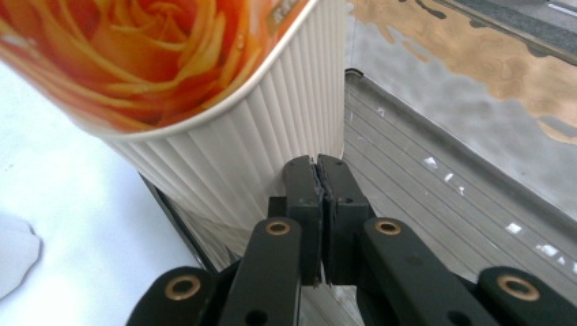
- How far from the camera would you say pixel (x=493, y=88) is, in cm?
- 14.5 cm
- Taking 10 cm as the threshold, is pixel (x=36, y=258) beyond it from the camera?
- Yes
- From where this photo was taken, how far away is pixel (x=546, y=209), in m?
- 0.158 m
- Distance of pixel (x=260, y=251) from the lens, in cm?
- 6.2 cm
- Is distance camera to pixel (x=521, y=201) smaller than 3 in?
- No
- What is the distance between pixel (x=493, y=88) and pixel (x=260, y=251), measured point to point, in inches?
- 5.8 in
